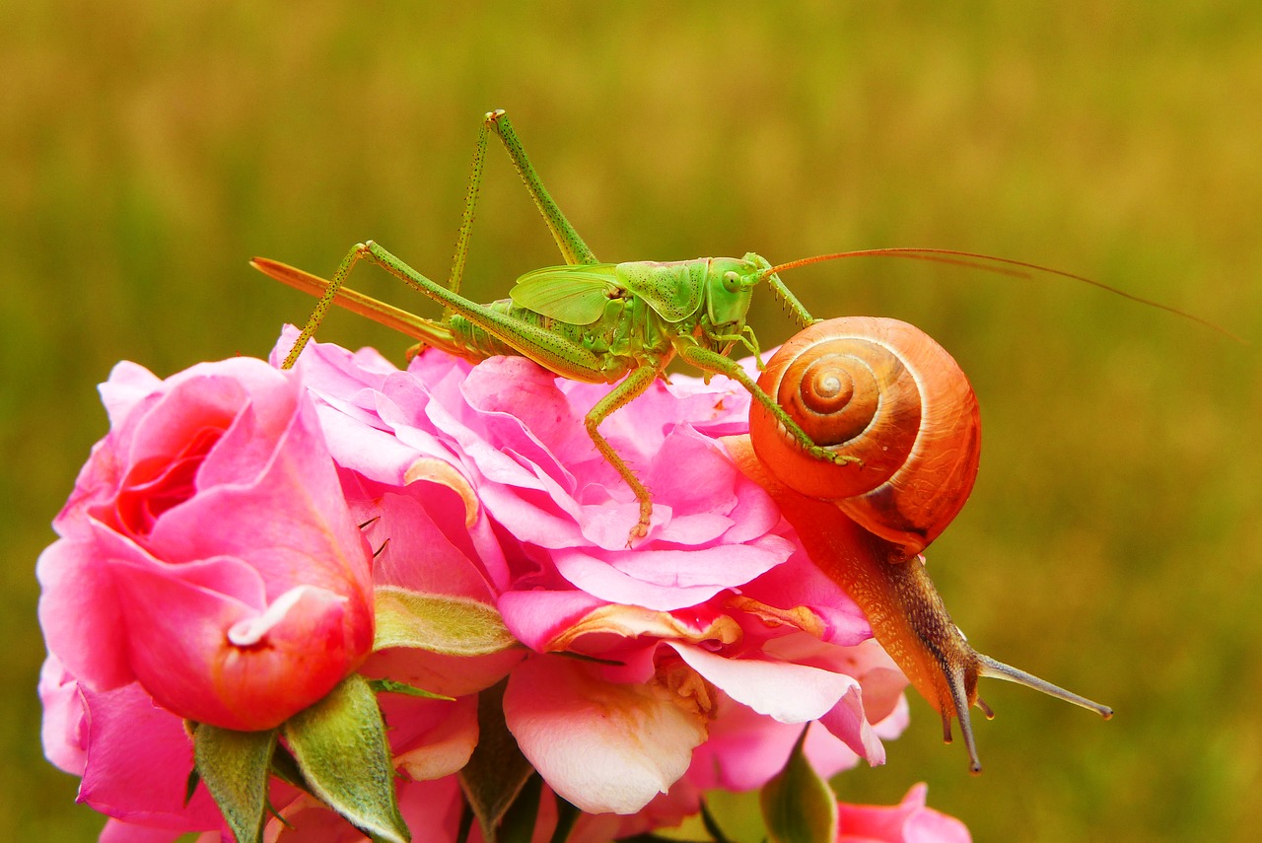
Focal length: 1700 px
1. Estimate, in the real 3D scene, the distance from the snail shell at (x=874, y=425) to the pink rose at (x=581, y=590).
2.9 centimetres.
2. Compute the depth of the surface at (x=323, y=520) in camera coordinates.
13.5 centimetres.
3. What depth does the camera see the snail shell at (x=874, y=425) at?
14.5 centimetres.
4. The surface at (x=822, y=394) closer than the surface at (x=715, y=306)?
Yes.
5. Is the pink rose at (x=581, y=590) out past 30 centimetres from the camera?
No.
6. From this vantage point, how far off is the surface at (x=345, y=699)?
13.4 centimetres.
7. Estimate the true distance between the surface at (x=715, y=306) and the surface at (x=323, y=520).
6.5 centimetres.
